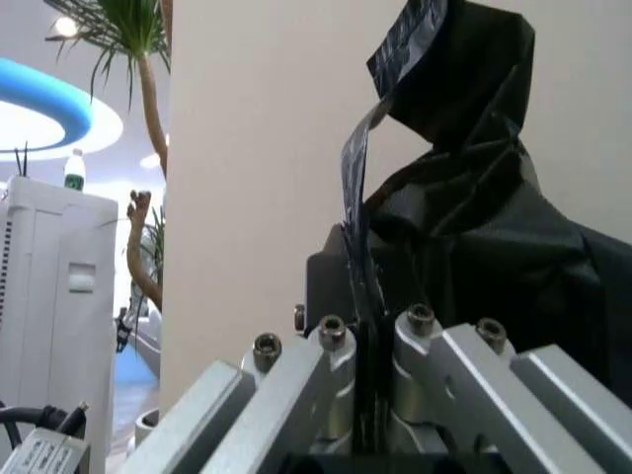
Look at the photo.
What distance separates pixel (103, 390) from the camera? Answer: around 104.9 centimeters
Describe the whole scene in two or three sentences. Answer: A metal gripper reaches up from the bottom of the view, with crumpled black plastic between and behind its jaws. A plain beige surface fills much of the background. On the left are a white cabinet-like unit with a bottle on top, a plant with long thin leaves and a round blue-rimmed ceiling light.
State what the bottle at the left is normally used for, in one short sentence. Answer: It is normally used for holding a drink.
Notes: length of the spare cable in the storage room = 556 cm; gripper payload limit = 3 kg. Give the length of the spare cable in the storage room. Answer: 556 cm
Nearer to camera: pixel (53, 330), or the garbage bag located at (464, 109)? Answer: the garbage bag located at (464, 109)
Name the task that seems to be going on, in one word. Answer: Grasping
